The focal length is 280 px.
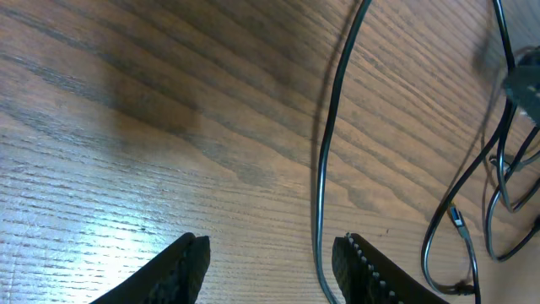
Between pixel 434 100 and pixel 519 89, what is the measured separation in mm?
49

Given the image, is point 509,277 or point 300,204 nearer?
point 300,204

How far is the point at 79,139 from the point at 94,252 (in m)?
0.053

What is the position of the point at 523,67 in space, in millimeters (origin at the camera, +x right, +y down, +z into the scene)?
(162, -55, 175)

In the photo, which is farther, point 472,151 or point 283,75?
point 472,151

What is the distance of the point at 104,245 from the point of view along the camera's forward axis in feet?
0.415

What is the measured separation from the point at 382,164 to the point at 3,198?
0.204 meters

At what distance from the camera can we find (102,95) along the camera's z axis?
0.371 ft

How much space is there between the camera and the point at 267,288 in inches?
6.84

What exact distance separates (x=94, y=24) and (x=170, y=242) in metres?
0.104

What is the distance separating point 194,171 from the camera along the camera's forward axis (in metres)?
0.137

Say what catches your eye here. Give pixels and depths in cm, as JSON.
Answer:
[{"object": "small end plug", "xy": [456, 220], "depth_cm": 24.7}]

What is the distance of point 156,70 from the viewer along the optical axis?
4.72 inches

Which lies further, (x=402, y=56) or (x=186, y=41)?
(x=402, y=56)

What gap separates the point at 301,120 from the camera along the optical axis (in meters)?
0.157

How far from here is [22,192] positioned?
0.357ft

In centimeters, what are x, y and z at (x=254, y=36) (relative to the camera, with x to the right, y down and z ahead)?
(-0.9, -5.7, 13.5)

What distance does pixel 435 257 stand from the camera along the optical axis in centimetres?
25.3
